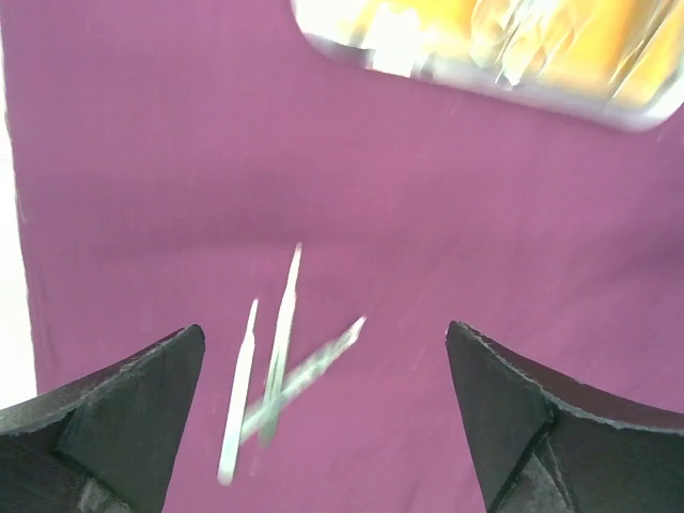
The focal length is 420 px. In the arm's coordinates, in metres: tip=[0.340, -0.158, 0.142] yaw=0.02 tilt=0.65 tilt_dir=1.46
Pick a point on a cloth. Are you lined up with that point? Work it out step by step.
Cloth: at (188, 141)
Spot straight below the gripper: (314, 259)
Offset right in the image ≈ -0.074 m
Offset up in the image ≈ 0.072 m
Image right, in the arm's axes = (cos(yaw), sin(yaw)) = (cos(0.02), sin(0.02)) = (1.000, 0.020)
Image up, in the arm's axes = (-sin(yaw), cos(yaw)) = (-0.020, 1.000)
Move = offset right × image right + offset up × image up = -0.074 × (1.000, 0.020) + 0.072 × (-0.020, 1.000) = (-0.075, 0.071) m
Target = tip + move = (0.340, -0.158) + (-0.075, 0.071) = (0.265, -0.087) m
Distance to move = √((-0.075)² + 0.071²) = 0.103 m
Lined up (within 0.02 m)? 0.103 ≥ 0.02, so no
